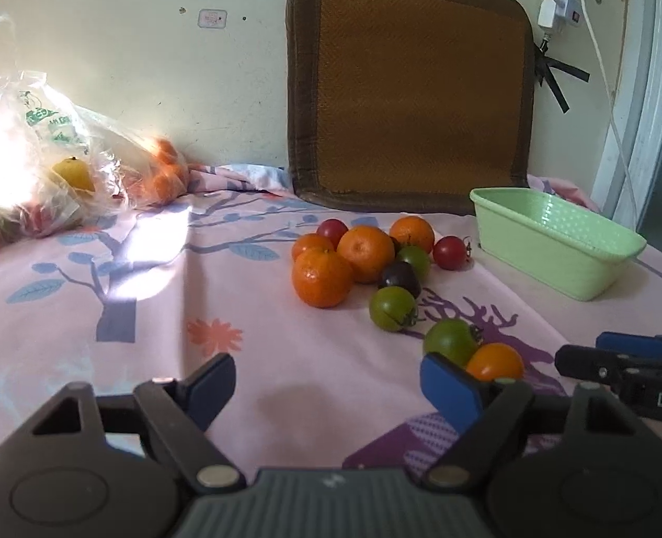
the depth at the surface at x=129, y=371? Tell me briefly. 167 millimetres, roughly.
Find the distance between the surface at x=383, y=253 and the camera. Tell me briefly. 265 millimetres from the camera.
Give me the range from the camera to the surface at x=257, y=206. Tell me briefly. Maybe 413 millimetres.
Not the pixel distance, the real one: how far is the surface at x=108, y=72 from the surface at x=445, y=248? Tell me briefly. About 429 millimetres.
